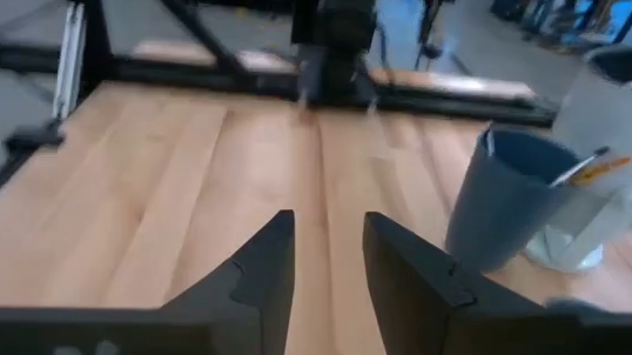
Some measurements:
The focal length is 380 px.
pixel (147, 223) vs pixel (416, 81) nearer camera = Pixel (147, 223).
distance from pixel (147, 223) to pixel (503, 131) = 13.5in.
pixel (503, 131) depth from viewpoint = 13.8in.
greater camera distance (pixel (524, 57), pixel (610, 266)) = Pixel (524, 57).
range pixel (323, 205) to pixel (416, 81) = 15.9in.
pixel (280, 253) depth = 3.0in.
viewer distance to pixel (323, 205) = 16.5in.
